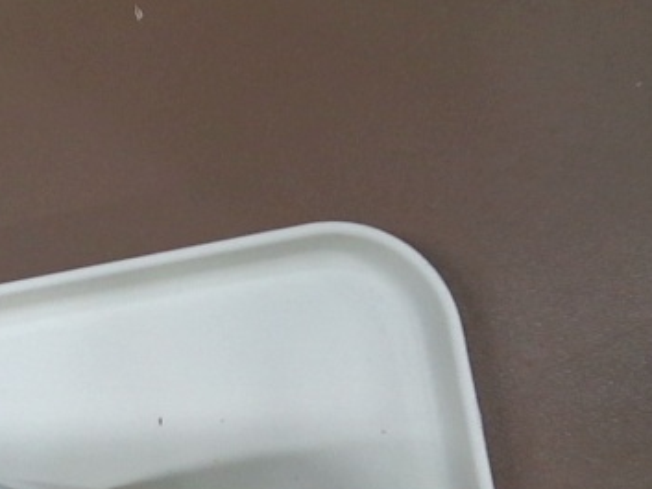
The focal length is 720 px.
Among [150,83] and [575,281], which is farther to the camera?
[150,83]

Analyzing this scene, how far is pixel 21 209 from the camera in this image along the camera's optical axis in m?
0.212

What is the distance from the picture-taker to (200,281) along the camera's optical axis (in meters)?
0.200

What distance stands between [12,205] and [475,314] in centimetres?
14.1

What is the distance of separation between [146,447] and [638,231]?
0.144 metres

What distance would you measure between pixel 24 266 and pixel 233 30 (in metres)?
0.096

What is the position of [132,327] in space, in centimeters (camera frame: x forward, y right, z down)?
(19.8, -5.5, 2.4)

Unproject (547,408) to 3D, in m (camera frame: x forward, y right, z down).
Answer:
(0.190, 0.057, 0.043)

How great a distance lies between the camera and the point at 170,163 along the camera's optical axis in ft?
0.697

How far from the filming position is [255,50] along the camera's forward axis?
21.9cm

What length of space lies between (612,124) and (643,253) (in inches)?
1.43

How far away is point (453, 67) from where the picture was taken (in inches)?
8.44

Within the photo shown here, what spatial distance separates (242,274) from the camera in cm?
19.9

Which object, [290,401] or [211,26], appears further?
[211,26]

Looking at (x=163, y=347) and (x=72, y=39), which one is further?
(x=72, y=39)

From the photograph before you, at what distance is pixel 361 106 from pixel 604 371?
0.098m

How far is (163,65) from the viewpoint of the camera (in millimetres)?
220

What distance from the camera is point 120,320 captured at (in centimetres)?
19.9

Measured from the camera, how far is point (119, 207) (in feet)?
0.689

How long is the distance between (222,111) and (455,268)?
8.2 centimetres

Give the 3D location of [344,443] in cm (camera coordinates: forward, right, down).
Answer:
(18.7, 0.5, 5.3)
